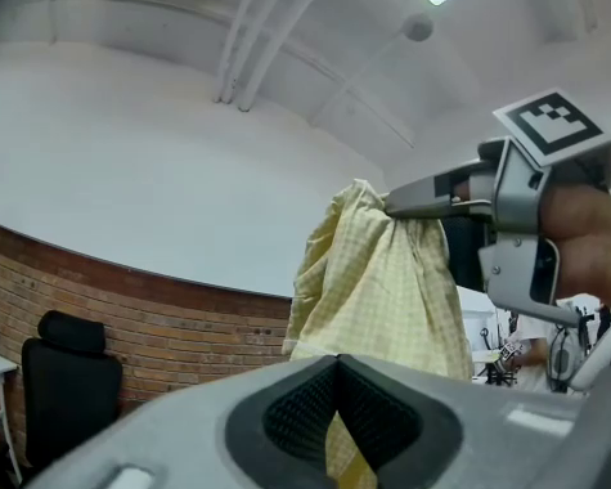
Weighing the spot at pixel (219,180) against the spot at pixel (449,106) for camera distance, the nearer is the spot at pixel (219,180).
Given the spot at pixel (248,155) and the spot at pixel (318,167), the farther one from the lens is the spot at pixel (318,167).
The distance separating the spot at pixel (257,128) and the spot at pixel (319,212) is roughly 85 cm.
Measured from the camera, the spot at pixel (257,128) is 147 cm away.
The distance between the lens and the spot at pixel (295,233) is 135 cm.
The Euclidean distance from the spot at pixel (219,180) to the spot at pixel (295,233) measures 60 cm.
